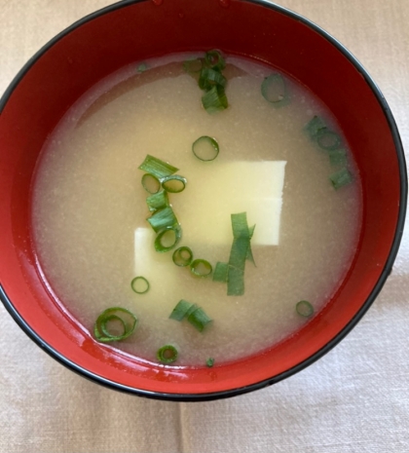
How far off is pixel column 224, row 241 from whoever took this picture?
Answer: 23.0 cm
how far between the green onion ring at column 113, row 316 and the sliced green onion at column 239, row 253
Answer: 3.9 cm
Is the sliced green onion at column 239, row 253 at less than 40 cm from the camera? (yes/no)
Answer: yes
